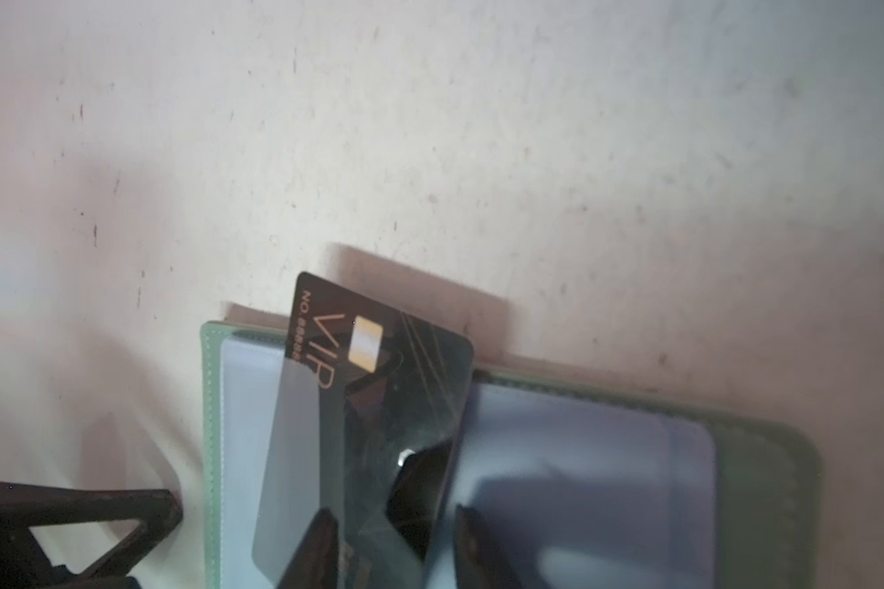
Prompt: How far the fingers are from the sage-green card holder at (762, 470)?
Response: About 69 mm.

